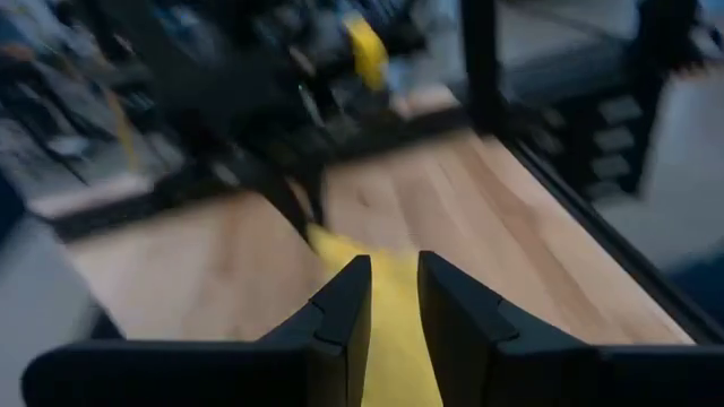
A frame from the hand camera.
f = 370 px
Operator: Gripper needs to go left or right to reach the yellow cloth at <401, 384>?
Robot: Right.
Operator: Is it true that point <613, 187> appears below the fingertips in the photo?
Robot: No.
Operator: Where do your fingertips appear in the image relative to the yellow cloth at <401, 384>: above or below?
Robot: Above.
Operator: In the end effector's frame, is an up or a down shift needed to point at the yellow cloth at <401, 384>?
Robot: Down.
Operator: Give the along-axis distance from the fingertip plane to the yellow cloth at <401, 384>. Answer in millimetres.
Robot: Roughly 88 mm.
